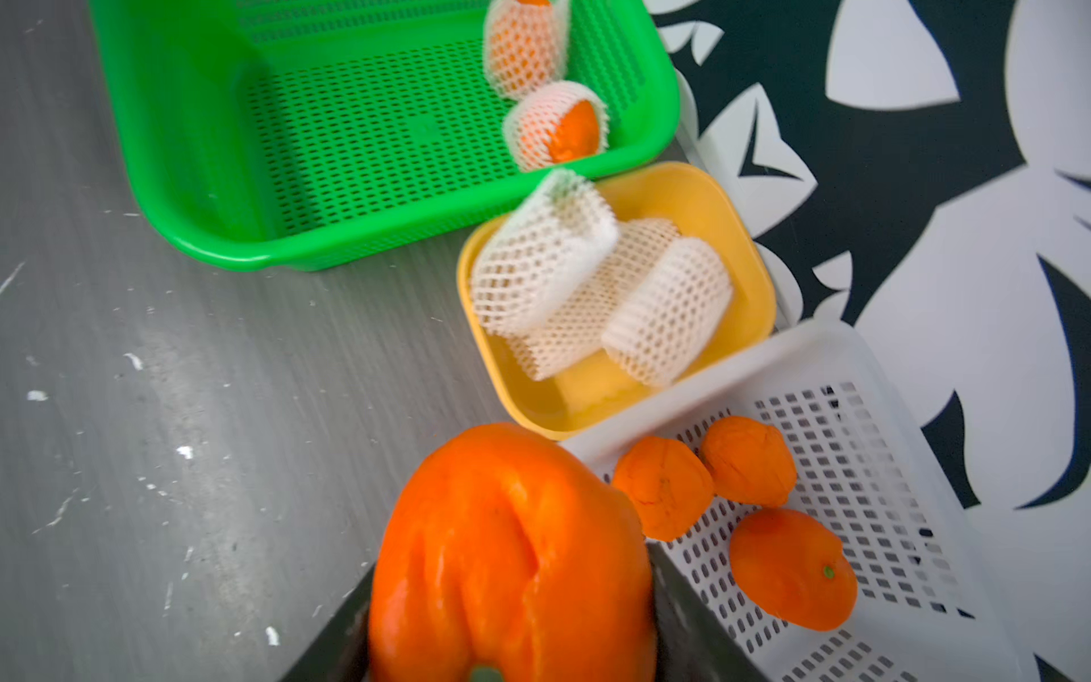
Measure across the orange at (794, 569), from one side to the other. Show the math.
Real span ≈ 7.0 cm
Edge pixels: (764, 610), (825, 527)
Span in the image = √((825 − 764)² + (610 − 527)²) = 103 px
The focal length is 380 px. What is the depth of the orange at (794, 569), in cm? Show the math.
Depth = focal length × real span / span in the image = 380 × 7.0 / 103 = 25.8 cm
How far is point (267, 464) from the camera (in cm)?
28.5
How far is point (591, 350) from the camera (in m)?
0.320
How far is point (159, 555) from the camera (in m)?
0.263
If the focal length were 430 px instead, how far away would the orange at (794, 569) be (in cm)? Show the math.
Depth = focal length × real span / span in the image = 430 × 7.0 / 103 = 29.2 cm
